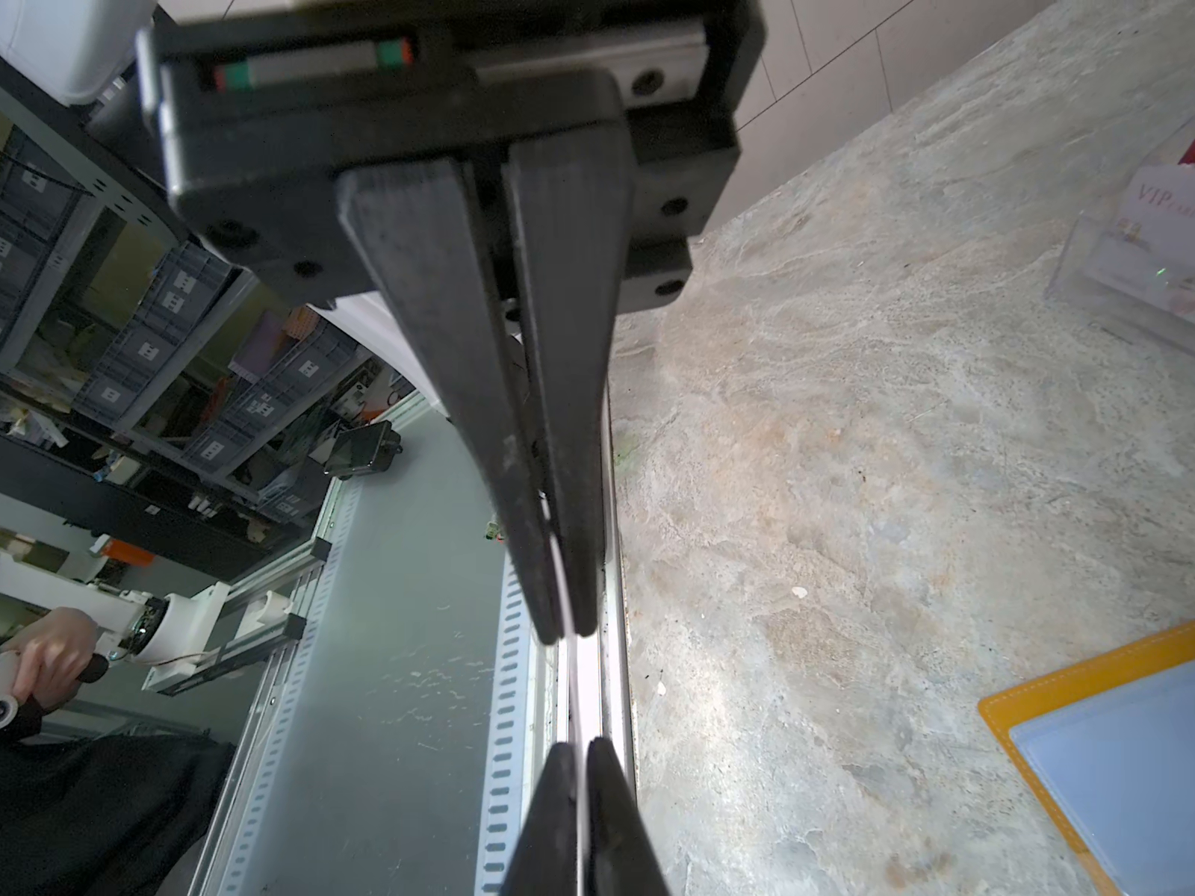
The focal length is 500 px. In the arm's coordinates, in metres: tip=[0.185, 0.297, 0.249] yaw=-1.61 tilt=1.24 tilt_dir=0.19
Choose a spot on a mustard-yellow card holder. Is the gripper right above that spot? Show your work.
Mustard-yellow card holder: at (1042, 682)
Spot straight below the gripper: (839, 871)
Offset right in the picture ≈ 0.112 m
Offset up in the picture ≈ 0.059 m
Picture right, in the arm's axes = (cos(yaw), sin(yaw)) = (cos(-1.61), sin(-1.61)) = (-0.039, -0.999)
Picture up, in the arm's axes = (-sin(yaw), cos(yaw)) = (0.999, -0.039)
Move = offset right · picture right + offset up · picture up = 0.112 · (-0.039, -0.999) + 0.059 · (0.999, -0.039) = (0.055, -0.114) m
New position = tip + move = (0.185, 0.297) + (0.055, -0.114) = (0.240, 0.183) m
Distance to move = √(0.055² + (-0.114)²) = 0.127 m
Lined up (within 0.02 m)? 0.127 ≥ 0.02, so no
